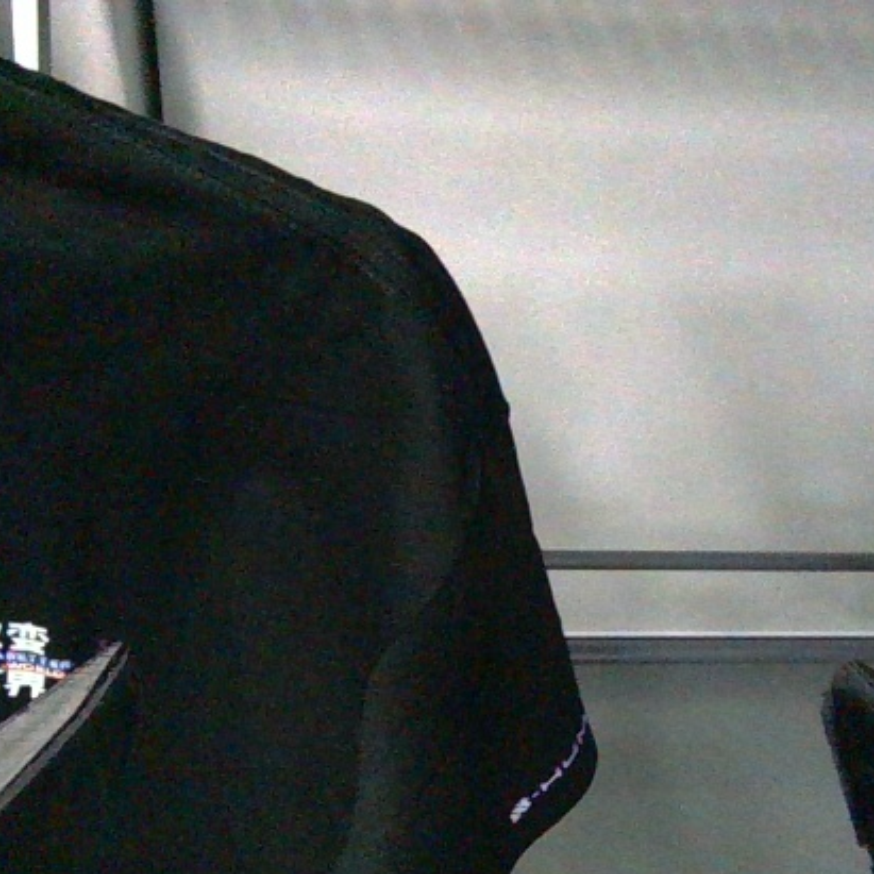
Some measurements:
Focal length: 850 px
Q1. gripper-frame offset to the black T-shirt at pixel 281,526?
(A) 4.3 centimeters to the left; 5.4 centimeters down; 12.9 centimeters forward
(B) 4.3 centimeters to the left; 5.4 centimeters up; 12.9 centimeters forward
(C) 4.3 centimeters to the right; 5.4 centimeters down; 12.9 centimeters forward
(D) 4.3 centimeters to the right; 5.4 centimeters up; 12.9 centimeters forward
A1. A

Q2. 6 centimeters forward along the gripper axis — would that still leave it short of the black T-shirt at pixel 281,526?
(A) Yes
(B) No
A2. A

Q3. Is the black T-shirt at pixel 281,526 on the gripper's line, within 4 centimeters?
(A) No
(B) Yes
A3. A

